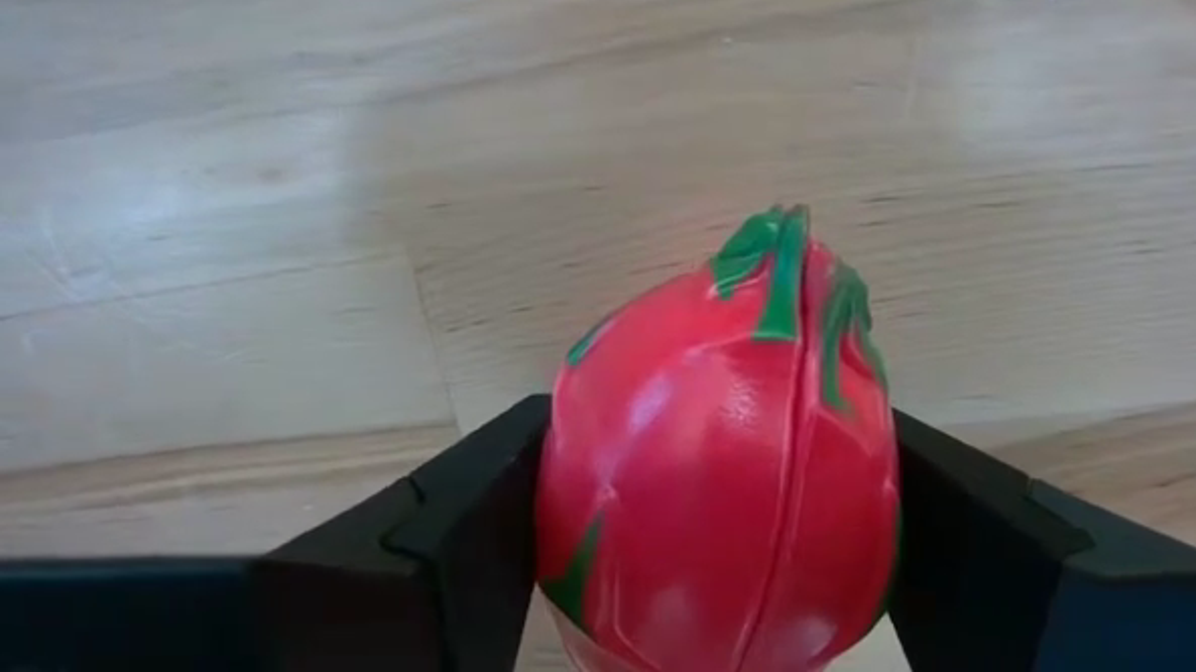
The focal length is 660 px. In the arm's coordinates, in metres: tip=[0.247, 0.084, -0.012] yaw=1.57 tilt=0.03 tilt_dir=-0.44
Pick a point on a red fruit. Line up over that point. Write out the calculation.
Red fruit: pixel (721, 479)
Going straight down, the gripper lands at: (711, 428)
Offset right in the image ≈ -0.002 m
Offset up in the image ≈ 0.015 m (measured in the arm's xy plane; from this camera angle, the point appears below the landing spot)
Image right, in the arm's axes = (cos(yaw), sin(yaw)) = (cos(1.57), sin(1.57)) = (0.001, 1.000)
Image up, in the arm's axes = (-sin(yaw), cos(yaw)) = (-1.000, 0.001)
Move = offset right × image right + offset up × image up = -0.002 × (0.001, 1.000) + 0.015 × (-1.000, 0.001) = (-0.015, -0.002) m
Goal = tip + move = (0.247, 0.084) + (-0.015, -0.002) = (0.232, 0.082) m
Length of the move = √((-0.015)² + (-0.002)²) = 0.015 m
Lined up already (within 0.02 m)? 0.015 < 0.02, so yes
